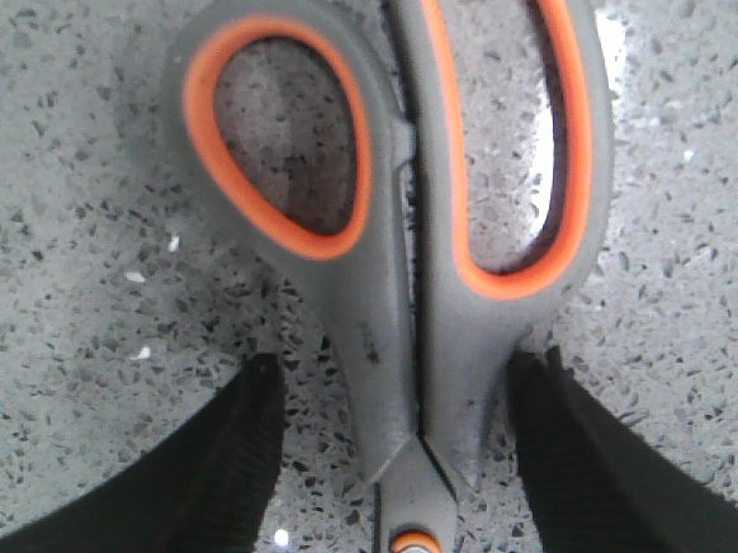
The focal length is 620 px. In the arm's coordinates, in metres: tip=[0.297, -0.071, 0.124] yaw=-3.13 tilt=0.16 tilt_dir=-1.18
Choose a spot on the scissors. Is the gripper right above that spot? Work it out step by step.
Scissors: pixel (419, 419)
Spot straight below the gripper: (404, 397)
Gap right in the picture ≈ 0.003 m
Gap up in the picture ≈ -0.006 m
Picture right, in the arm's axes = (cos(yaw), sin(yaw)) = (cos(-3.13), sin(-3.13)) = (-1.000, -0.012)
Picture up, in the arm's axes = (-sin(yaw), cos(yaw)) = (0.012, -1.000)
Move = gap right · picture right + gap up · picture up = 0.003 · (-1.000, -0.012) + (-0.006) · (0.012, -1.000) = (-0.003, 0.006) m
Target = tip + move = (0.297, -0.071) + (-0.003, 0.006) = (0.294, -0.065) m
Length of the move = √((-0.003)² + 0.006²) = 0.007 m
Lined up (within 0.02 m)? 0.007 < 0.02, so yes
